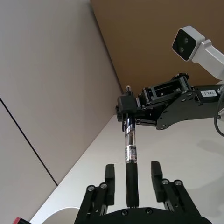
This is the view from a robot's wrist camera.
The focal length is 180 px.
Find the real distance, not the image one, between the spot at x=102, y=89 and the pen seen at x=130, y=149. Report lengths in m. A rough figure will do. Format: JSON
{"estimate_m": 0.69}
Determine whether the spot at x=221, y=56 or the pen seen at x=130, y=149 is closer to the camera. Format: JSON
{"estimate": "pen seen at x=130, y=149"}
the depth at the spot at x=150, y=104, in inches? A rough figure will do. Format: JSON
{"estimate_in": 8}
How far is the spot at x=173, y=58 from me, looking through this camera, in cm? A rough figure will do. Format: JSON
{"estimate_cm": 76}
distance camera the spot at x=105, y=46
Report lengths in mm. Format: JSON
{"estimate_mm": 931}
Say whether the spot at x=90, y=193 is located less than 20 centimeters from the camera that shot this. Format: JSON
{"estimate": true}
